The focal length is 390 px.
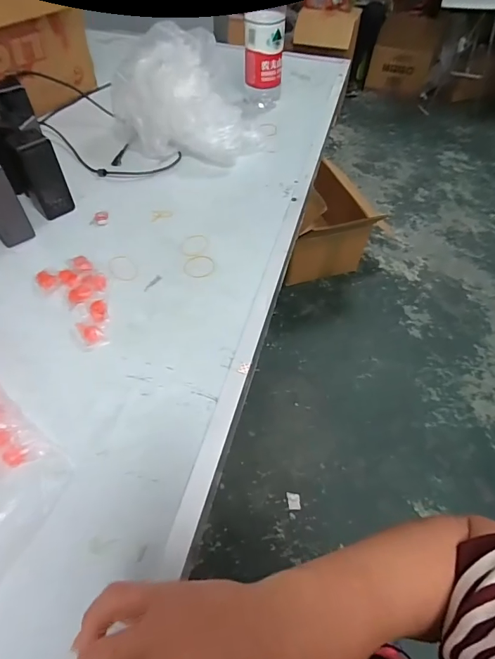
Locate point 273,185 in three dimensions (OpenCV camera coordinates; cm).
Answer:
(4.9, -27.7, 75.6)

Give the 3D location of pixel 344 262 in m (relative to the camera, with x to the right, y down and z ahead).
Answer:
(0.369, -0.254, 1.495)

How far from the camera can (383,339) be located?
1.321 m

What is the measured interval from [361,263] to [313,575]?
144.7 centimetres

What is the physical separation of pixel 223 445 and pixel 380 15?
2.716m

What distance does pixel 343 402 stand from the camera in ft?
3.870

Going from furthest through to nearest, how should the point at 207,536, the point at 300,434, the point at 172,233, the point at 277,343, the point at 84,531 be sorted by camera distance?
the point at 277,343
the point at 300,434
the point at 207,536
the point at 172,233
the point at 84,531

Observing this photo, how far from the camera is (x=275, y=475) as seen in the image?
3.408 ft

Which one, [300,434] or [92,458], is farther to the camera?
[300,434]

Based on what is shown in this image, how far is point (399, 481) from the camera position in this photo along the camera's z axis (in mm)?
1058

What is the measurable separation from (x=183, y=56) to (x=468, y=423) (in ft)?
3.803

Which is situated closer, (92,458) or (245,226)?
(92,458)

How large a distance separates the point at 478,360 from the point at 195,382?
1.143 meters

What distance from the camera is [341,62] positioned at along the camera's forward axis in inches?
44.35

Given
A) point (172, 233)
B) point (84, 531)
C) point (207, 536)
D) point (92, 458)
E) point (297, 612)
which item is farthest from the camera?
point (207, 536)

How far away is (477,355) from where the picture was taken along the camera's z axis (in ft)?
4.282

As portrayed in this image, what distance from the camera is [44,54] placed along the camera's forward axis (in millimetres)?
816

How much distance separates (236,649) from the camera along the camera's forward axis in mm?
178

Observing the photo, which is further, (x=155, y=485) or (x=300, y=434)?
(x=300, y=434)

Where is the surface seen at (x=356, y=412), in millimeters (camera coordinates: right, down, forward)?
(320, 246, 1165)

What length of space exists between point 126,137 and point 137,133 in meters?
0.041

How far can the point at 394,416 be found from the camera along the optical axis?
1.159 meters

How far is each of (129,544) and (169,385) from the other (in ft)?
0.582
